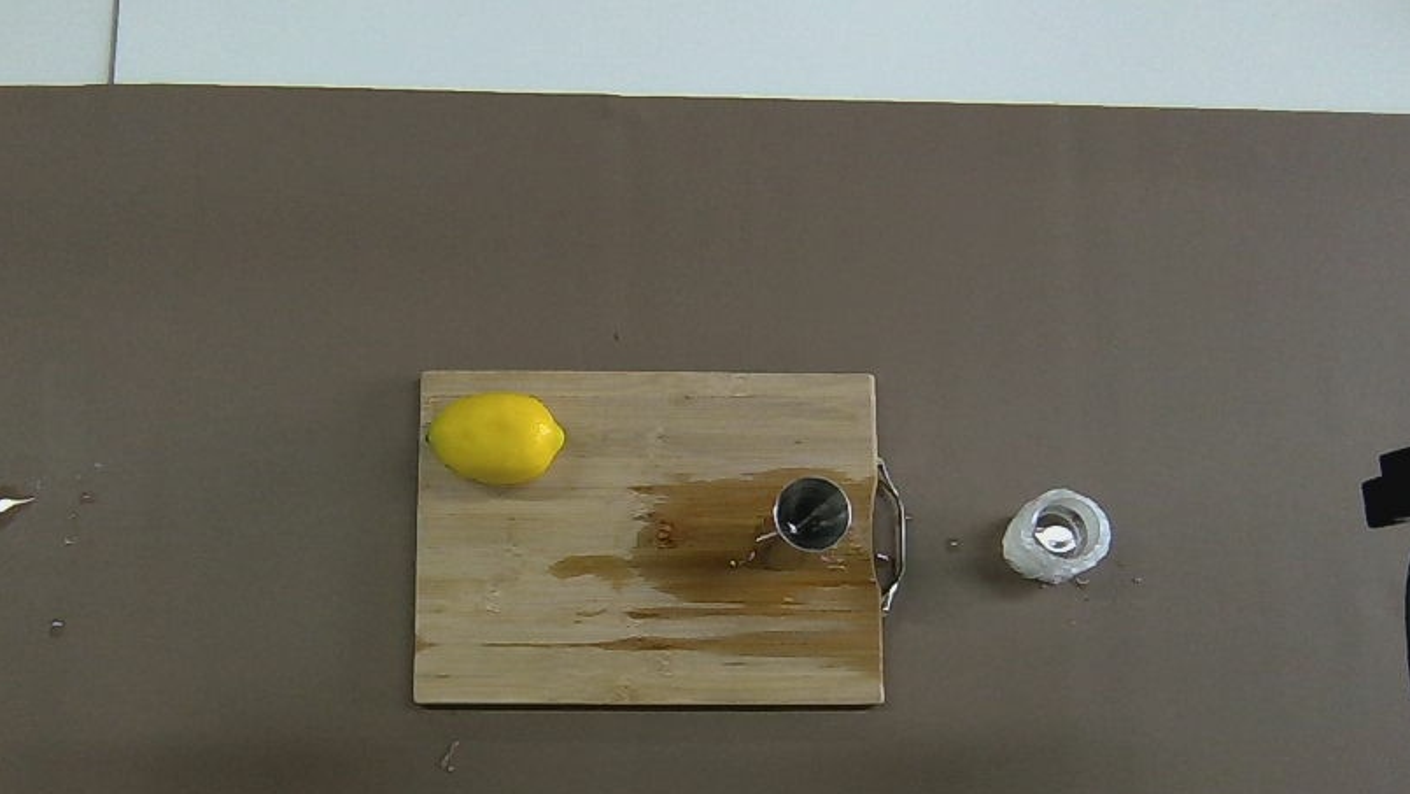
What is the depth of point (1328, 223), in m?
0.929
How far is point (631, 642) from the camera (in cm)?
85.5
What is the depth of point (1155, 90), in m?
0.940
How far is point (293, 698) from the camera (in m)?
0.860
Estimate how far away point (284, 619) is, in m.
0.874
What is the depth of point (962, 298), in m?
0.914
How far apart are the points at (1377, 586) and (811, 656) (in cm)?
41.9
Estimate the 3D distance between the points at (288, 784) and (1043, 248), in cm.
69.3
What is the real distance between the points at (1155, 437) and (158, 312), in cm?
75.1
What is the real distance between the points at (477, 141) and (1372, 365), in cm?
69.8
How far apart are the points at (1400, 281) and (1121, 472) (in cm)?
27.4
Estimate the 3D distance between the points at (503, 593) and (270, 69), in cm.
45.1
